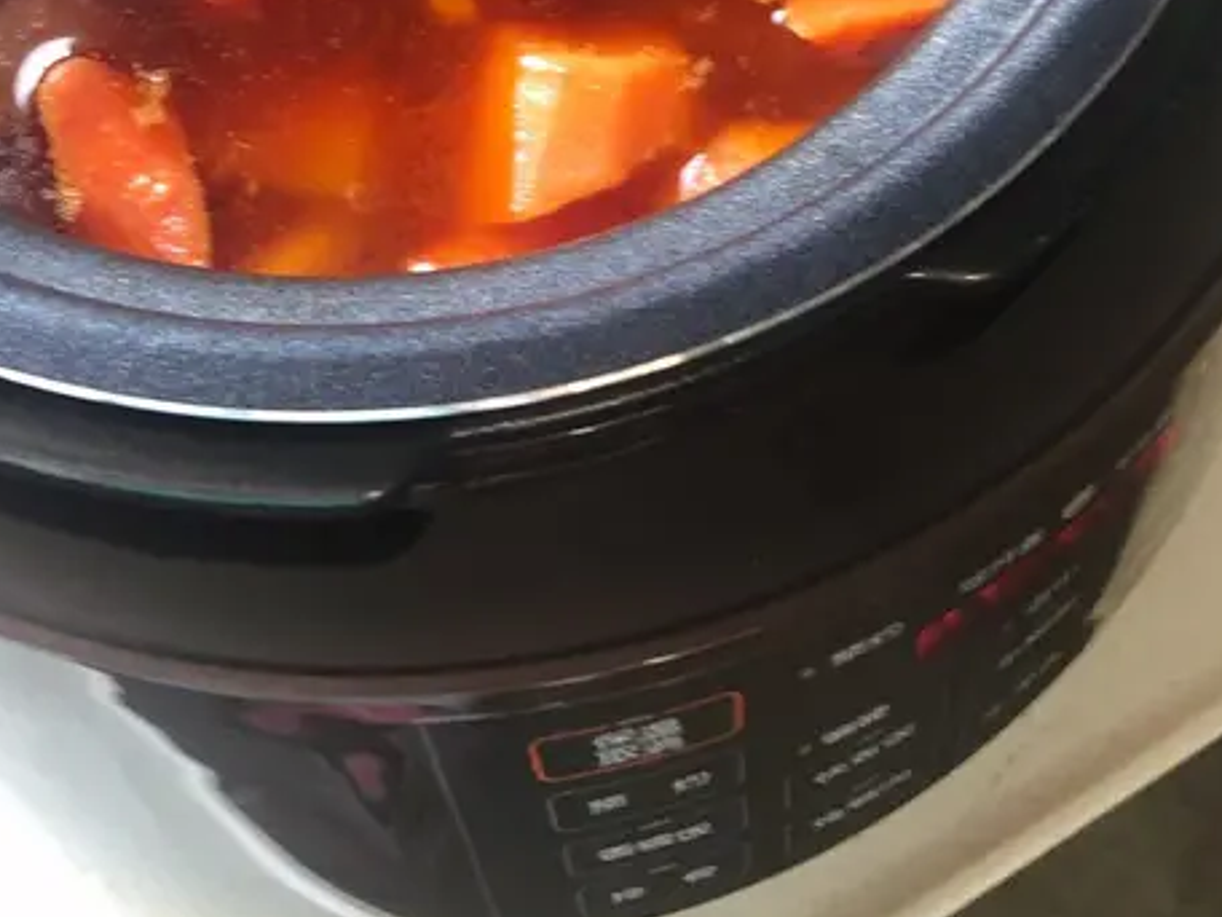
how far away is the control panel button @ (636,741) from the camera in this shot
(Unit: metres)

0.524m

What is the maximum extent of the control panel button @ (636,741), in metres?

0.031m

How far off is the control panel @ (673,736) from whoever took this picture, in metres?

0.526m

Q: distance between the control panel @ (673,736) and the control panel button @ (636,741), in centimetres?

0.6cm

